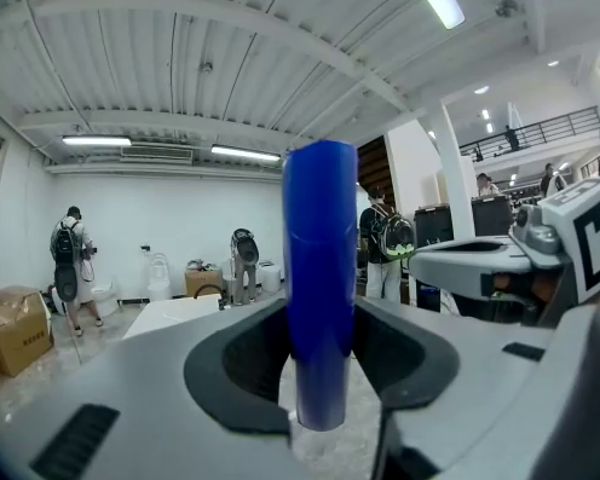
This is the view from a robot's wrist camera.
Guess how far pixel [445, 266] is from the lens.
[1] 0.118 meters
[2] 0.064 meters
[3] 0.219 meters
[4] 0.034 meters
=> 1
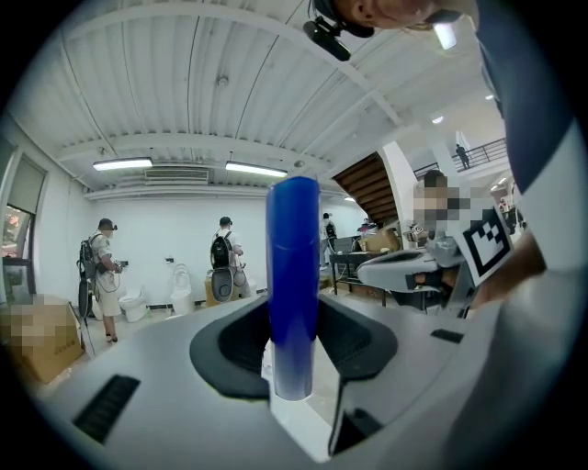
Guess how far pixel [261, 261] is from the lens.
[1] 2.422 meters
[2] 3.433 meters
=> 2
